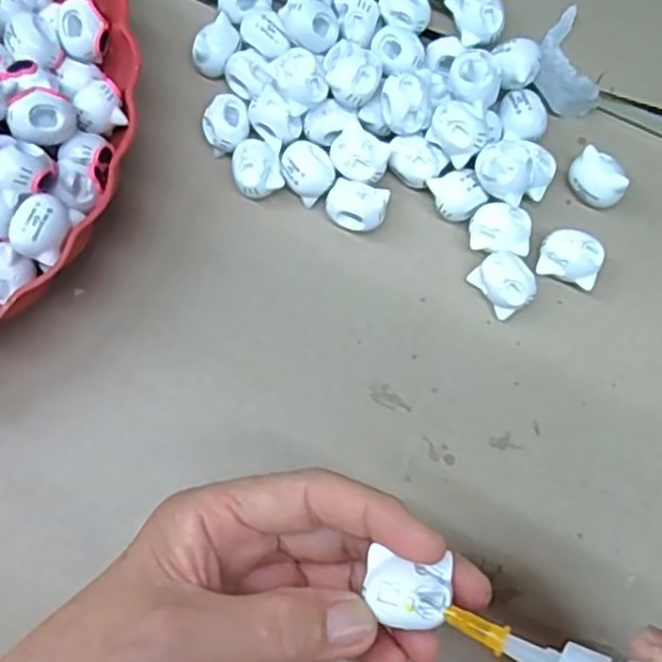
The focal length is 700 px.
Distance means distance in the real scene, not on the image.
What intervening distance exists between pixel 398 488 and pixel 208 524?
0.10 metres

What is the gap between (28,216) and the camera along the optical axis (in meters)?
0.27

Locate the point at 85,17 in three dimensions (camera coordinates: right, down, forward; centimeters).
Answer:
(-10.9, -13.9, 31.3)

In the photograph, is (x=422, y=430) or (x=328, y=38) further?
(x=328, y=38)

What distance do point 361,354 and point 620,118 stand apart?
0.551 ft

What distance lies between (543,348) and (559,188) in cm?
7.8

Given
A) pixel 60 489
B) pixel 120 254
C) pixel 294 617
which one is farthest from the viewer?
pixel 120 254

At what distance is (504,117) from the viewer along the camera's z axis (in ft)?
1.05

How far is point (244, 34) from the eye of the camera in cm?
33.5

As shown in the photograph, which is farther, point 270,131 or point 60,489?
point 270,131

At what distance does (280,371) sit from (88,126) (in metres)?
0.14

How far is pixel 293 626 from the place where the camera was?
191 mm

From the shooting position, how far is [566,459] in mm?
289

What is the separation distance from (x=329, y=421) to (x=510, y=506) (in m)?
0.08

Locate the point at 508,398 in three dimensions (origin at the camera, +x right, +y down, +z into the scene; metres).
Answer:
(0.075, 0.028, 0.296)

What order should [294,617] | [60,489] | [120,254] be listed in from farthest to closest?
1. [120,254]
2. [60,489]
3. [294,617]

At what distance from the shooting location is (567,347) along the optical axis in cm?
30.4

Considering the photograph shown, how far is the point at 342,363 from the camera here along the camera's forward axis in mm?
300

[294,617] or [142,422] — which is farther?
[142,422]

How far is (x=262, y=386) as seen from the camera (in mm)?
298

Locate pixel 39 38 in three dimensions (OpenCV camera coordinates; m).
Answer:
(-0.127, -0.127, 0.306)

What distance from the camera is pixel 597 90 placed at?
322mm

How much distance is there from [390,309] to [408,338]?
0.60 inches
